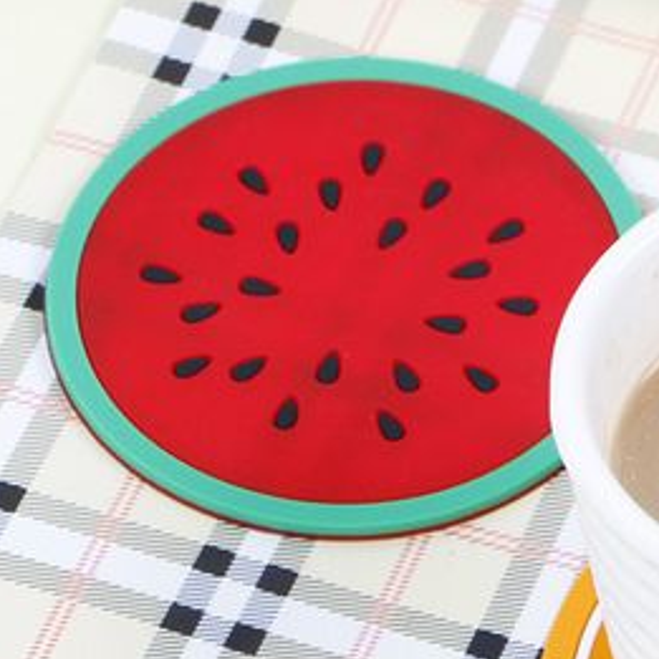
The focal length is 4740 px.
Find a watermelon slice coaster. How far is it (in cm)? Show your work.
Pixel: (329, 294)
Edge pixels: (56, 364), (637, 213)
Size in the image = √((637 - 56)² + (364 - 213)²) = 600 px
True size ≈ 10.5 cm
Distance from the camera = focal length · true size / size in the image = 4740 · 10.5 / 600 = 83.0 cm
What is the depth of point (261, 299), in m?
0.824
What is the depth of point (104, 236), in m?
0.837
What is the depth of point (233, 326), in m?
0.821
